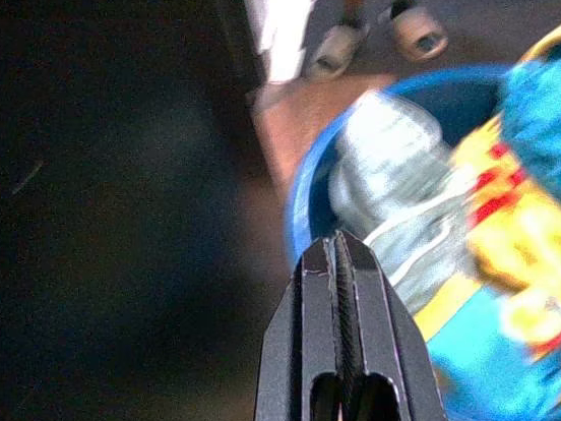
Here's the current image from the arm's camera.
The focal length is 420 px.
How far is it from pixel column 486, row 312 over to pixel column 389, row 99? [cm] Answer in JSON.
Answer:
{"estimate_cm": 20.3}
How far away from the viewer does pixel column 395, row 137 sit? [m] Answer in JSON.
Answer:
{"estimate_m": 0.306}
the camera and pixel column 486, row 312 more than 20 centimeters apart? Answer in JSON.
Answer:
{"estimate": true}
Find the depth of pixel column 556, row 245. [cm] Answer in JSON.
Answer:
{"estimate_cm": 33.6}
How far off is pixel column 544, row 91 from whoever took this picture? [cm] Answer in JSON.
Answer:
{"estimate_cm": 33.0}
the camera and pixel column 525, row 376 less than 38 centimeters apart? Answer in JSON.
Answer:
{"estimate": true}
